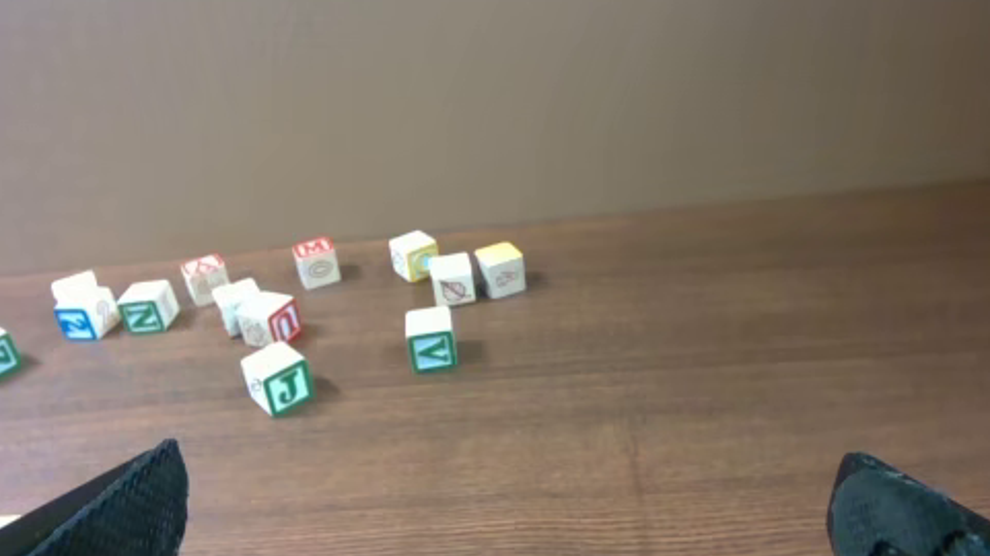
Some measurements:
Is the pale cube at (278, 381) sitting left or right of the fingertips? Answer in a sentence. In this image, the pale cube at (278, 381) sits on the gripper's left.
Tell me the distance from the viewpoint to the pale cube at (278, 381). Answer in a sentence. The camera is separated from the pale cube at (278, 381) by 0.408 m.
